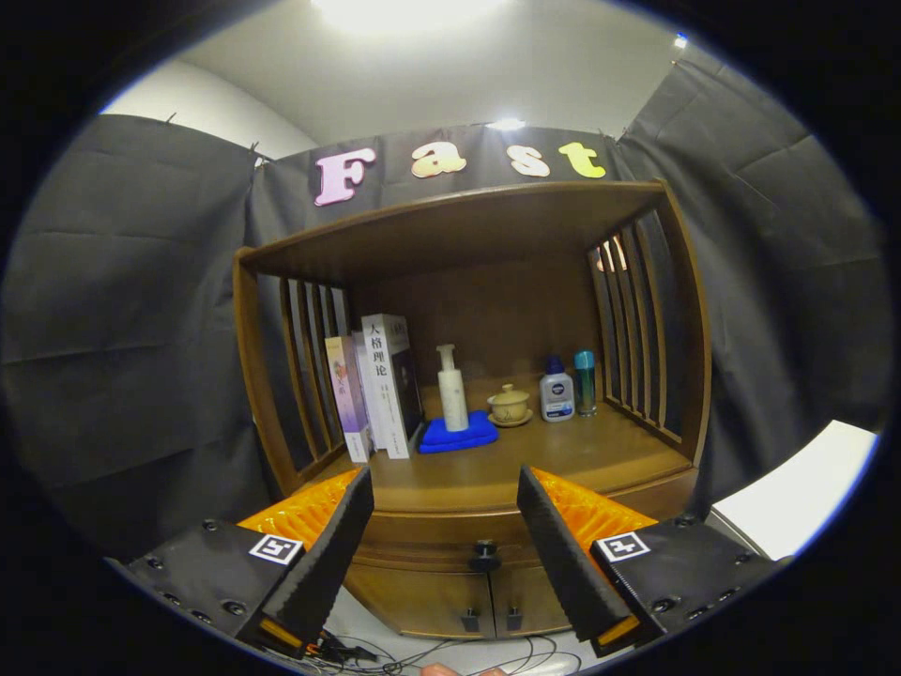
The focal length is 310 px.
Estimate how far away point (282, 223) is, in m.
1.000
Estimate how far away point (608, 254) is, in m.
0.494
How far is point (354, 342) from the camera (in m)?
0.479
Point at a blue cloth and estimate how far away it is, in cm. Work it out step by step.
Location: (439, 439)
Edge pixels: (421, 439), (492, 425)
Apparent size = √((492 - 421)² + (439 - 425)²) = 72 px
Actual size ≈ 12.0 cm
Depth = focal length · actual size / apparent size = 310 · 12.0 / 72 = 51.7 cm
